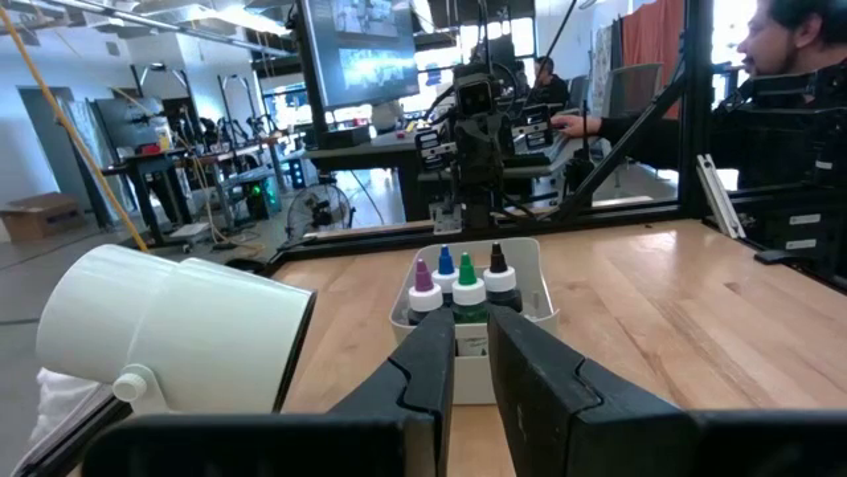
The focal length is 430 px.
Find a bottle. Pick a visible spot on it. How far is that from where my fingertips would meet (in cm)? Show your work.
Where the fingertips would meet: pixel (466, 319), depth ≈ 11.0 cm
Bottle: pixel (500, 280), depth ≈ 36.5 cm
Forward = object depth - fingertip depth = 36.5 - 11.0 = 25.5 cm
Right of the fingertips ≈ 5.3 cm
Down from the fingertips ≈ 1.2 cm
Total distance = sqrt(forward^2 + right^2 + down^2) = sqrt(25.5^2 + 5.3^2 + 1.2^2) = 26.1 cm
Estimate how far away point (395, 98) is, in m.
1.628
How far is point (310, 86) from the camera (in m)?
1.232
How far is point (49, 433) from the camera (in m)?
0.374
